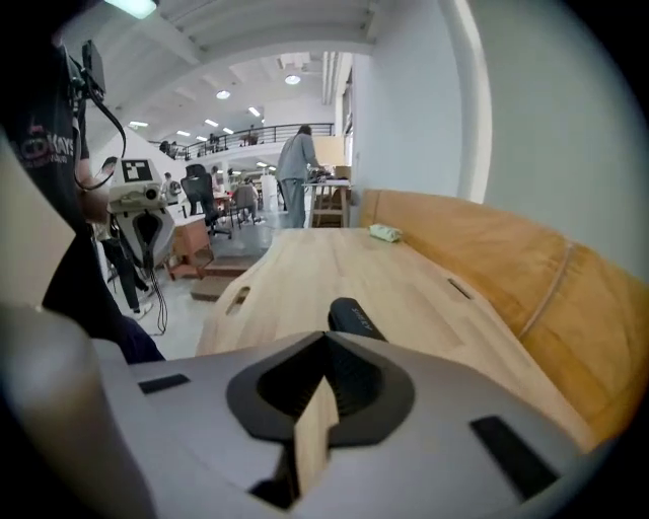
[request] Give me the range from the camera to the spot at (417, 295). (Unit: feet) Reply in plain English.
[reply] Its depth is about 1.2 feet.
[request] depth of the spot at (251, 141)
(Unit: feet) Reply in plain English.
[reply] The depth is 14.6 feet.
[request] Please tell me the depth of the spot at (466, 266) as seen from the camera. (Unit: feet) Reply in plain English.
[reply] The camera is 1.3 feet from the spot at (466, 266).
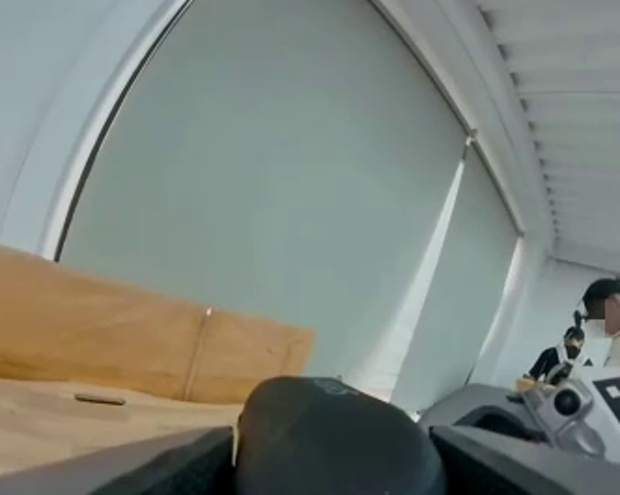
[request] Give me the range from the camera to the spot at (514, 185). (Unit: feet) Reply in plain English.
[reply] Its depth is about 7.7 feet.
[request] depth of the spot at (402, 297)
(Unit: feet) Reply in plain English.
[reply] The depth is 5.3 feet.
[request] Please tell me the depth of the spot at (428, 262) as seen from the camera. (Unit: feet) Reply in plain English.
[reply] The camera is 5.7 feet from the spot at (428, 262).
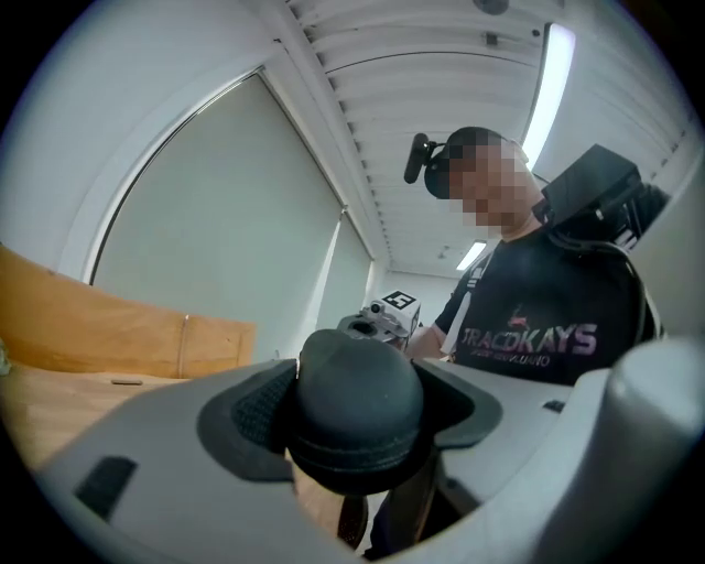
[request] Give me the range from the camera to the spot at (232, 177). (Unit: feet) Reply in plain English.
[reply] Its depth is about 2.5 feet.
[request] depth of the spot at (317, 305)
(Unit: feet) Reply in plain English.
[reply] The depth is 6.2 feet.
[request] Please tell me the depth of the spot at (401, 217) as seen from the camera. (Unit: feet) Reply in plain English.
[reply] The camera is 8.8 feet from the spot at (401, 217).
